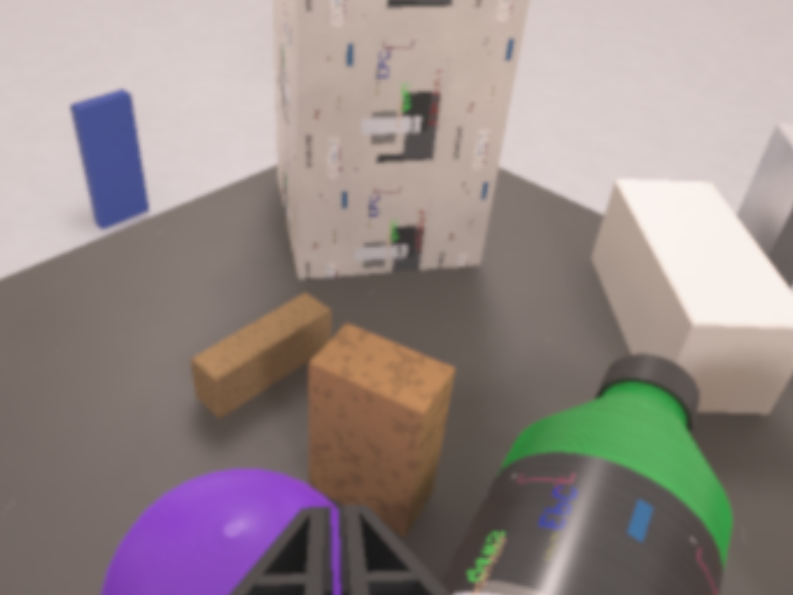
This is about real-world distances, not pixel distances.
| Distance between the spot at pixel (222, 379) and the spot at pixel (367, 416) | 7.0 cm |
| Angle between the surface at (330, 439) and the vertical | 0 degrees |
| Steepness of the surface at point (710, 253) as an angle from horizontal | 0 degrees |
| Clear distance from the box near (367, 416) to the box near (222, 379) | 4.0 cm |
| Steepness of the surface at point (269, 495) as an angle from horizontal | 25 degrees |
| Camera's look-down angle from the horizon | 39 degrees |
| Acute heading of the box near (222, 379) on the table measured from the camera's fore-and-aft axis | 38 degrees |
